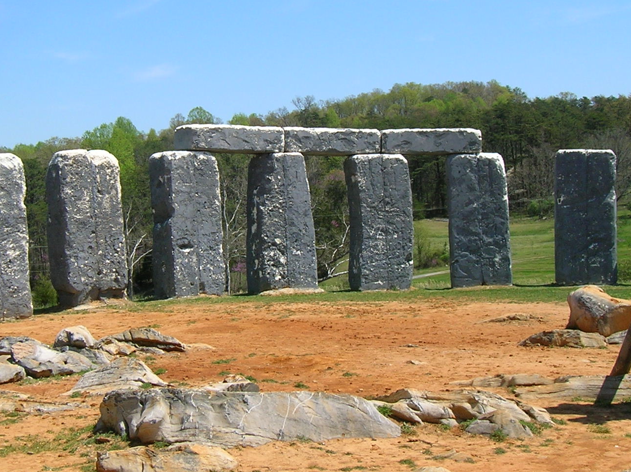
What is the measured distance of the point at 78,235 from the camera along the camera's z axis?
1335cm

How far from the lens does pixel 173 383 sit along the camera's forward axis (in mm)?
7896

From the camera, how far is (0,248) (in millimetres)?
12465

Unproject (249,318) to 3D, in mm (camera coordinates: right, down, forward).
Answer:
(-817, 1008, 11912)

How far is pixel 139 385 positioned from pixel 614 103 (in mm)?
36540

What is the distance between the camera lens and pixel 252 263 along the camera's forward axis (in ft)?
49.1

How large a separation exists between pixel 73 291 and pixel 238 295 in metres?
2.56

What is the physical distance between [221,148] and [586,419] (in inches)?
362

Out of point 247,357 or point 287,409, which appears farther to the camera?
point 247,357

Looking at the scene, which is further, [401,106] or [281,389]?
[401,106]

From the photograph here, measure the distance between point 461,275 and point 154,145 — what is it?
2212 cm

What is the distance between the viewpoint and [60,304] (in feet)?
45.3

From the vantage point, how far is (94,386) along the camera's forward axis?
305 inches

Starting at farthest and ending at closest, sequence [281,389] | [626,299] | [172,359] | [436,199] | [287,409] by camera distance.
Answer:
1. [436,199]
2. [626,299]
3. [172,359]
4. [281,389]
5. [287,409]

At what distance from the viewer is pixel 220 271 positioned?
14.8 meters

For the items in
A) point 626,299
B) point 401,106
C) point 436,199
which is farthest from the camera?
point 401,106

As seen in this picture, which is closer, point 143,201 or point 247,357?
point 247,357

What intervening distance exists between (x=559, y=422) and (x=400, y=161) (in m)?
9.44

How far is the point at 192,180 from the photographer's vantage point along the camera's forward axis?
1440 centimetres

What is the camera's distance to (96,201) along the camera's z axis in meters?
13.5

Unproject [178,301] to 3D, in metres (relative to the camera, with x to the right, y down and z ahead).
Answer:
(-1.96, 0.93, 13.76)

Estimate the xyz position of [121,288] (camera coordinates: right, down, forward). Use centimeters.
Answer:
(-280, 76, 1389)

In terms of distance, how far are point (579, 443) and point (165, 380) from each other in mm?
3486
